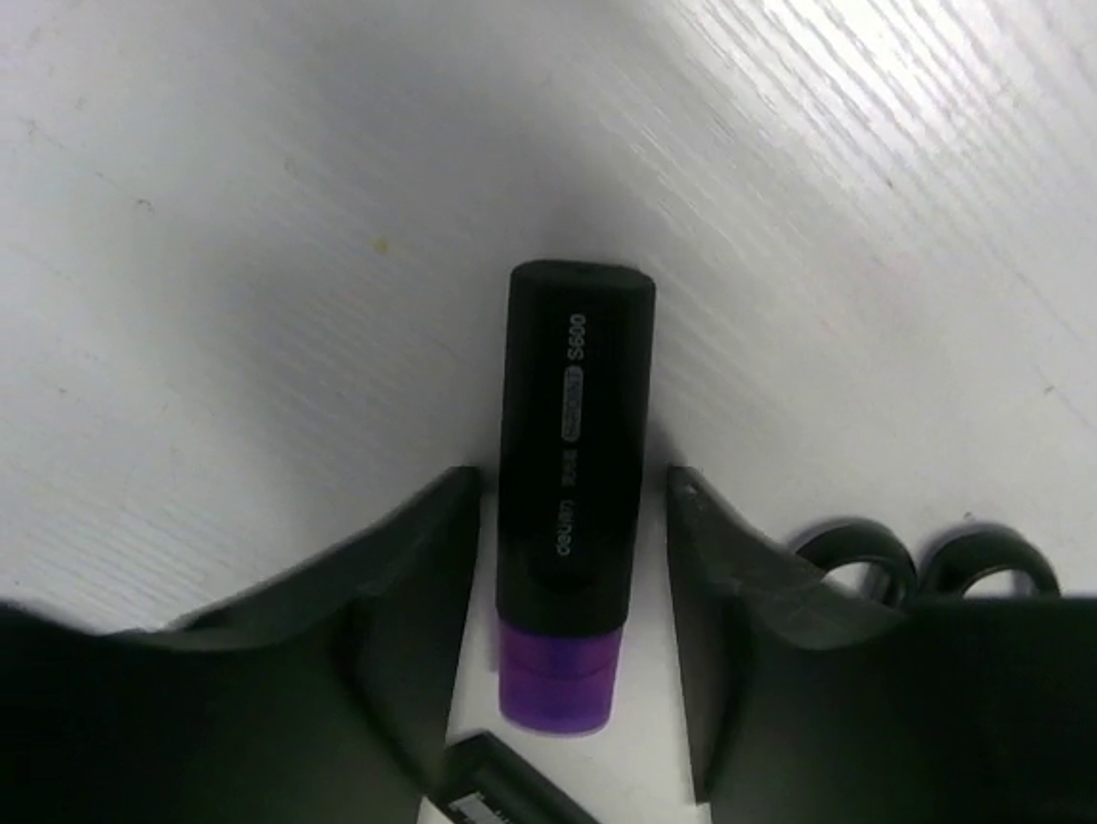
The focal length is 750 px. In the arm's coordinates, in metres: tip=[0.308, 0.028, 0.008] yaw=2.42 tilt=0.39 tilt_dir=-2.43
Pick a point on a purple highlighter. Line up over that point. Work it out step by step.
Purple highlighter: pixel (580, 333)
Going straight down, the gripper lands at: (570, 481)
Error right in the picture ≈ 0.002 m
Error up in the picture ≈ 0.038 m
Picture right, in the arm's axes = (cos(yaw), sin(yaw)) = (cos(2.42), sin(2.42)) = (-0.751, 0.661)
Picture up, in the arm's axes = (-sin(yaw), cos(yaw)) = (-0.661, -0.751)
Move = error right × picture right + error up × picture up = 0.002 × (-0.751, 0.661) + 0.038 × (-0.661, -0.751) = (-0.027, -0.027) m
New position = tip + move = (0.308, 0.028) + (-0.027, -0.027) = (0.281, 0.001) m
Length of the move = √((-0.027)² + (-0.027)²) = 0.038 m
Lined up already (within 0.02 m)? 0.038 ≥ 0.02, so no
